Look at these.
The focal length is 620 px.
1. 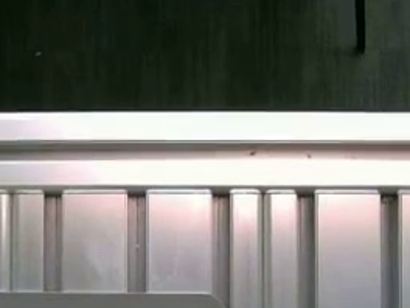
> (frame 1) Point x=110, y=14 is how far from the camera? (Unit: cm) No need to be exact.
114 centimeters
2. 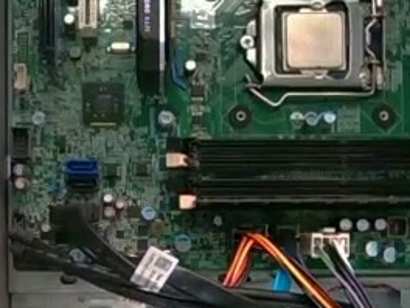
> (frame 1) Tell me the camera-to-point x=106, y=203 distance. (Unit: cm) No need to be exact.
29 centimeters
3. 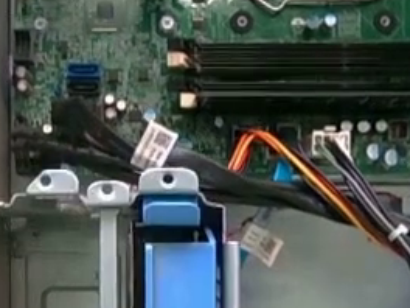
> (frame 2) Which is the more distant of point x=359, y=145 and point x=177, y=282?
point x=359, y=145
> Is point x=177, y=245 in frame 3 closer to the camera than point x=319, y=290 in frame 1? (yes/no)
yes
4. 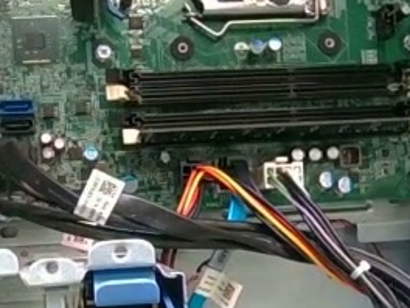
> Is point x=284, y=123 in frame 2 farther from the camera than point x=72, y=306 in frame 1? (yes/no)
yes
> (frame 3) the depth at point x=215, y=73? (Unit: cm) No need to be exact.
33 centimeters
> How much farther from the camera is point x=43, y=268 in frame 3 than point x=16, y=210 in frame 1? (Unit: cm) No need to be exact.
5 centimeters
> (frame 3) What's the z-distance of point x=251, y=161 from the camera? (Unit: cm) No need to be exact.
31 centimeters
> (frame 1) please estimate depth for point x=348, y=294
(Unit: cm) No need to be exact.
29 centimeters
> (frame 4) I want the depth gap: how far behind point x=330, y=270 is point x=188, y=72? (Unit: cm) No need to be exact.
5 centimeters
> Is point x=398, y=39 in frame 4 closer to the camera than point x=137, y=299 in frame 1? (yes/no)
no
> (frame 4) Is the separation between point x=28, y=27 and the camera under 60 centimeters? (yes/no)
yes
